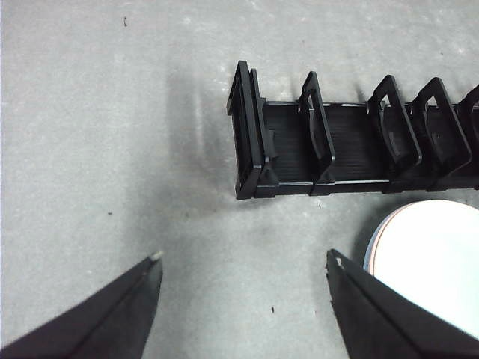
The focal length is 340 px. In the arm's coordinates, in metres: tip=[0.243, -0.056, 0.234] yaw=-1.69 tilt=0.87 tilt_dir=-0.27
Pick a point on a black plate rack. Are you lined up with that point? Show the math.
Black plate rack: at (310, 146)
Where the gripper would land if it went straight down: (204, 324)
Gap right in the picture ≈ 0.108 m
Gap up in the picture ≈ 0.188 m
Picture right, in the arm's axes = (cos(yaw), sin(yaw)) = (cos(-1.69), sin(-1.69)) = (-0.119, -0.993)
Picture up, in the arm's axes = (-sin(yaw), cos(yaw)) = (0.993, -0.119)
Move = gap right × picture right + gap up × picture up = 0.108 × (-0.119, -0.993) + 0.188 × (0.993, -0.119) = (0.174, -0.130) m
Target = tip + move = (0.243, -0.056) + (0.174, -0.130) = (0.417, -0.186) m
Distance to move = √(0.174² + (-0.130)²) = 0.217 m
Lined up (within 0.02 m)? 0.217 ≥ 0.02, so no
